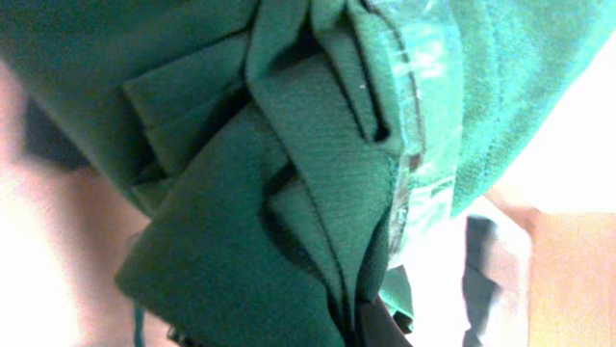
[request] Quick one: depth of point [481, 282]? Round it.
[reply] ~18 inches
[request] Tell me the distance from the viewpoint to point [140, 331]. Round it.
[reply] ~10 inches
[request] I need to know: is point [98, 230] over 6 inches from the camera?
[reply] yes
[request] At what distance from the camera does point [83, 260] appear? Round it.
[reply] ~10 inches
